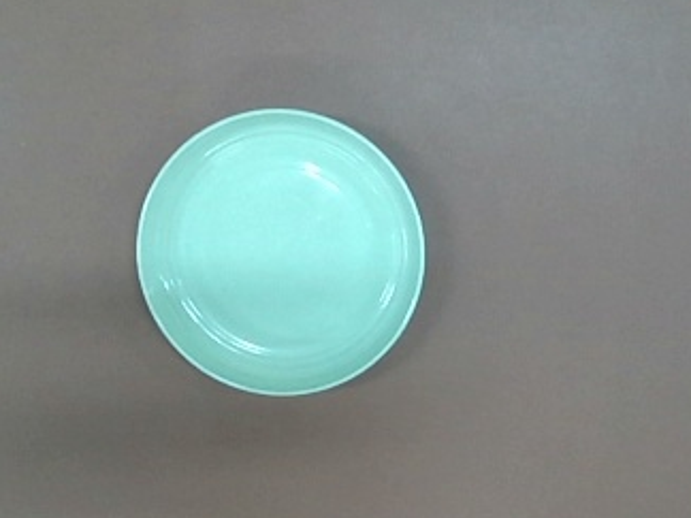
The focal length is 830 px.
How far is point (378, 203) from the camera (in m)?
0.58
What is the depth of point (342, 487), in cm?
62.7
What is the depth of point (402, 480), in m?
0.63
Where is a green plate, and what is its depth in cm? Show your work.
Position in the image: (282, 252)
Opposite edges: (137, 252), (425, 252)
Size in the image = 425 − 137 = 288 px
Actual size ≈ 19.9 cm
Depth = focal length × actual size / size in the image = 830 × 19.9 / 288 = 57.4 cm
